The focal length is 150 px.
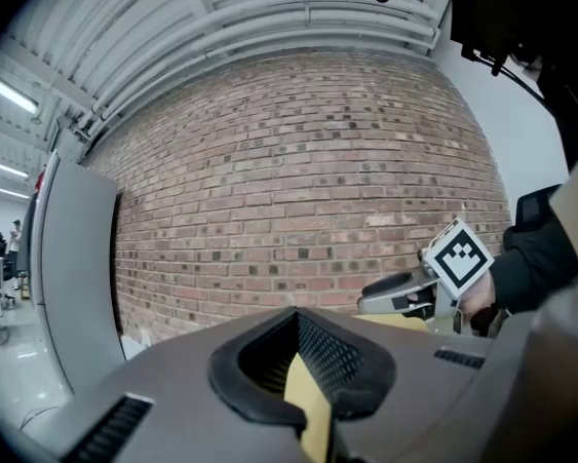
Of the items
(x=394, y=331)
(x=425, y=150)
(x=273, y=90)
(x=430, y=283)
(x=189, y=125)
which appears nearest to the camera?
(x=394, y=331)

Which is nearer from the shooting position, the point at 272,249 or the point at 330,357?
the point at 330,357

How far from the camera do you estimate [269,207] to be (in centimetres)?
64.6

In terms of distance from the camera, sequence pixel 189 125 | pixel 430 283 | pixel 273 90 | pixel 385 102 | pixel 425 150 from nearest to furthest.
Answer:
pixel 430 283 → pixel 425 150 → pixel 385 102 → pixel 273 90 → pixel 189 125

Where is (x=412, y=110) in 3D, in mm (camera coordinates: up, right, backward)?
(703, 695, -605)

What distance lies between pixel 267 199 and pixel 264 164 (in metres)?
0.174

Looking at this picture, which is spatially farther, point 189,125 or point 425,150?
point 189,125

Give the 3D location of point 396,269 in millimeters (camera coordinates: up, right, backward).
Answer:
(-152, 429, -532)

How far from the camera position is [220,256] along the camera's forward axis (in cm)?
65.3

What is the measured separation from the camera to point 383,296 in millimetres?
192

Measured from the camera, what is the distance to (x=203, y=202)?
704mm

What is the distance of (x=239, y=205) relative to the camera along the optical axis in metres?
0.669

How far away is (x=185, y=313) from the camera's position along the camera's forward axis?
0.647 metres

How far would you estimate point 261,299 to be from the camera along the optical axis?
1.969 feet

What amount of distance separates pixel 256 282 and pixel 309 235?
29.1 cm

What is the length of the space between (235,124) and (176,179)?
455mm

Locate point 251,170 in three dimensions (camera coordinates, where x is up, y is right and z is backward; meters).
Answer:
(0.280, -0.176, -0.685)

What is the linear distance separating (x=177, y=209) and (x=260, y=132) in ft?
1.938

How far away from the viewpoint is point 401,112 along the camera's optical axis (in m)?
0.613

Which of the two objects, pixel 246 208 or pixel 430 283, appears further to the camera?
pixel 246 208

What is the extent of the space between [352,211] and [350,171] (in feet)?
0.588

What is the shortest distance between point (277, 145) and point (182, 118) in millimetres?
837

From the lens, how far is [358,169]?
1.998ft
